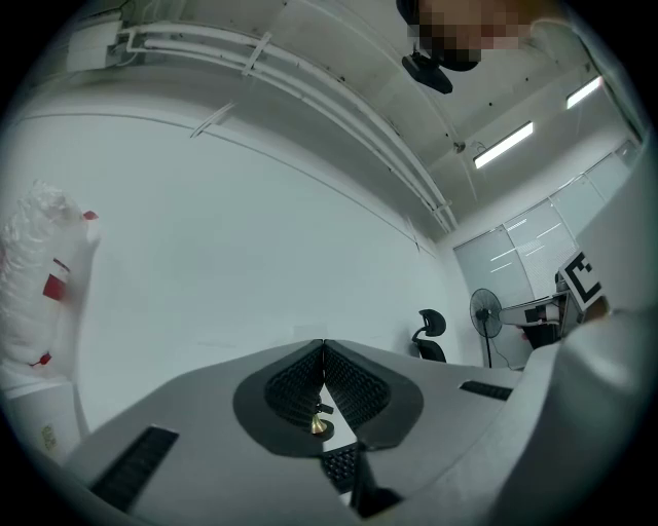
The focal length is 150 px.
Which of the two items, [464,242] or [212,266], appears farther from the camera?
[464,242]

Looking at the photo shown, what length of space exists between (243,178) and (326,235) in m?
0.58

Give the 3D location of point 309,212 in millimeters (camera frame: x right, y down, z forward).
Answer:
(-120, -315, 930)

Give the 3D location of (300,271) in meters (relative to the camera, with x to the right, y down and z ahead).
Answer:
(-0.133, 0.042, 0.711)

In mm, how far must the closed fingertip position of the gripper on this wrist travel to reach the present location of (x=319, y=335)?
415

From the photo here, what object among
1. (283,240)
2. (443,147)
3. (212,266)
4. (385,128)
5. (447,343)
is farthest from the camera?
(443,147)

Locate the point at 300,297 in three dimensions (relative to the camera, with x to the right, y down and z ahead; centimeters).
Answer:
(-12.4, 15.0, 65.3)

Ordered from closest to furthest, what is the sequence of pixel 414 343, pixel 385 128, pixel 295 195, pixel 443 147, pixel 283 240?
pixel 283 240 < pixel 295 195 < pixel 414 343 < pixel 385 128 < pixel 443 147

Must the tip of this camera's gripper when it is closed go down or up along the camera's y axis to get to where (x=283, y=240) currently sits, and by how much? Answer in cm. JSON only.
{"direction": "up", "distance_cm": 15.9}

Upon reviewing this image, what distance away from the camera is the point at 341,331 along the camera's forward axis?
0.70m

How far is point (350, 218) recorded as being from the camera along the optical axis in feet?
3.93

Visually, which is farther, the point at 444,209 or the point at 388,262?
the point at 444,209

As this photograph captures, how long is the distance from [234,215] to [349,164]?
5.637 feet

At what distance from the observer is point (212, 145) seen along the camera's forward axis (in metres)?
0.66

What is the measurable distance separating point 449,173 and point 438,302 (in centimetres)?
288.1

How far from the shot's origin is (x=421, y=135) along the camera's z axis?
7.008 ft

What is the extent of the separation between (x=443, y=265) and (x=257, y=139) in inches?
146.43

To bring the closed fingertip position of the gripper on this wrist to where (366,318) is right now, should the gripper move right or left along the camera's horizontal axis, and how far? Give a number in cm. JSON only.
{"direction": "right", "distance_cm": 20.3}

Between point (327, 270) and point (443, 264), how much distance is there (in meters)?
3.22

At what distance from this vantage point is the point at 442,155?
2.33 metres

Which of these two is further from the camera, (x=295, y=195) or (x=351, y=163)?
(x=351, y=163)

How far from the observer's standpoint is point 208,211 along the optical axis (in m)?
0.54

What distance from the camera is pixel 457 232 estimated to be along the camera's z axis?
290.3cm

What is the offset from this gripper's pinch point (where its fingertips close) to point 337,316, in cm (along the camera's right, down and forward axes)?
(3.2, 21.0, 61.7)

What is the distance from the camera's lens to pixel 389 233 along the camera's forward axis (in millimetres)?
1574

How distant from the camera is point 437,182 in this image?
9.423 ft

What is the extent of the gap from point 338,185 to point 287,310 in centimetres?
117.7
